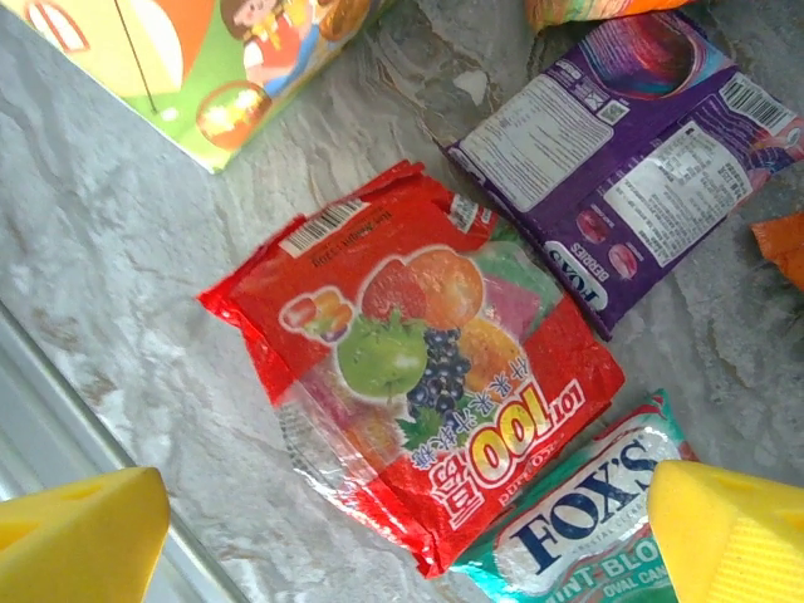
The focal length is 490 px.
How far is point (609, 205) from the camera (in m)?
0.246
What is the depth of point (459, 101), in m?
0.288
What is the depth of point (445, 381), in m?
0.199
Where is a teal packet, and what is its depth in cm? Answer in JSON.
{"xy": [573, 540], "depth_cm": 21.4}
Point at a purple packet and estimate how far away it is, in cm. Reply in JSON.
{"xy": [630, 150], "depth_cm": 24.5}
